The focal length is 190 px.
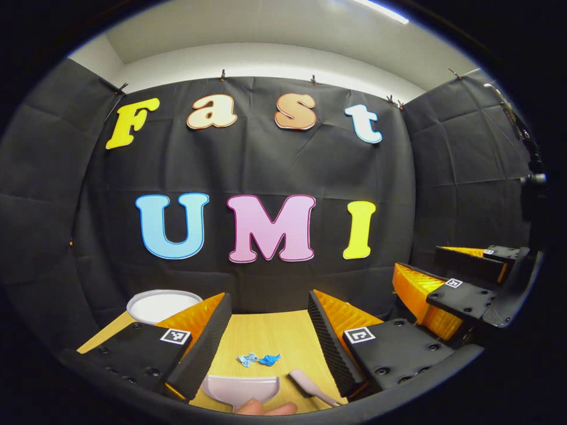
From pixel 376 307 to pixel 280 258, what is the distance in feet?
1.92

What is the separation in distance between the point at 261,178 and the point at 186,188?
0.830 feet

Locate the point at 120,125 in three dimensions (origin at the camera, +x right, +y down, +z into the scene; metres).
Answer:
(-0.658, -0.422, 0.477)

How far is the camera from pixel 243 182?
23.32 inches

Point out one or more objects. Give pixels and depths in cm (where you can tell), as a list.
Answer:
- wooden desktop (273, 336): 49.6 cm
- white garbage bin (158, 306)
- pale pink dustpan (239, 389)
- small pink broom (310, 386)

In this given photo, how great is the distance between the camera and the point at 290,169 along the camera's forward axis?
0.62 metres

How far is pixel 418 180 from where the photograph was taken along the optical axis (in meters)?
0.74

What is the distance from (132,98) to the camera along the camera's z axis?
1.569 feet

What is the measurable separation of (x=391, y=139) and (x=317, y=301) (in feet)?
2.92

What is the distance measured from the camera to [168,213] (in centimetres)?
54.8

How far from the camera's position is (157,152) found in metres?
0.53

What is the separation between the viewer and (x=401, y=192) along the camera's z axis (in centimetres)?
72.0

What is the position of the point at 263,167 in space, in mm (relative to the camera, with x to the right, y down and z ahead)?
(-65, -168, 599)

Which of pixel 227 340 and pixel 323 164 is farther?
pixel 323 164

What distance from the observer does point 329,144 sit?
0.64 metres

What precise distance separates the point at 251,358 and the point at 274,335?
0.14 metres
